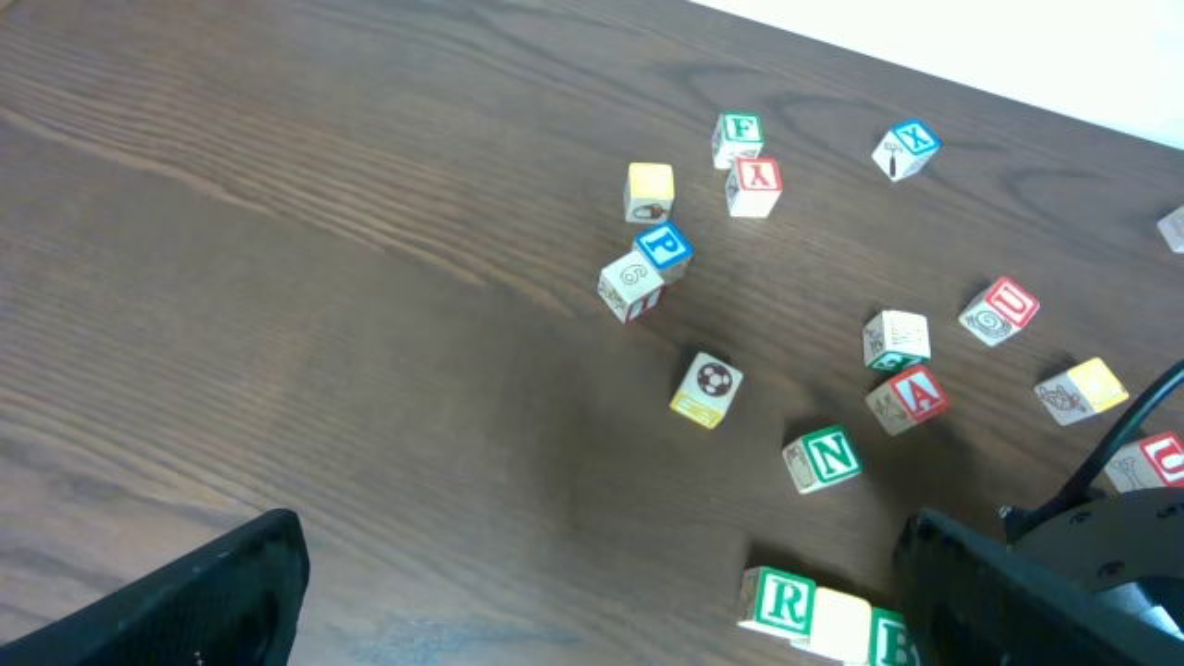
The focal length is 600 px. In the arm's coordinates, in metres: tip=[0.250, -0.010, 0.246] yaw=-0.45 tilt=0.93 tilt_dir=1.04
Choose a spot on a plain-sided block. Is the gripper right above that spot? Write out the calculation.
Plain-sided block: pixel (713, 380)
Going straight down, the gripper lands at: (539, 609)
Gap right in the image ~ 0.095 m
Gap up in the image ~ 0.125 m
Image right, in the arm's axes = (cos(yaw), sin(yaw)) = (cos(-0.45), sin(-0.45)) = (0.900, -0.435)
Image up, in the arm's axes = (-sin(yaw), cos(yaw)) = (0.435, 0.900)
Move = gap right * image right + gap up * image up = 0.095 * (0.900, -0.435) + 0.125 * (0.435, 0.900) = (0.140, 0.071) m
Goal = tip + move = (0.250, -0.010) + (0.140, 0.071) = (0.390, 0.061) m
Length of the move = sqrt(0.140**2 + 0.071**2) = 0.157 m
Lined up (within 0.02 m)? 0.157 >= 0.02, so no
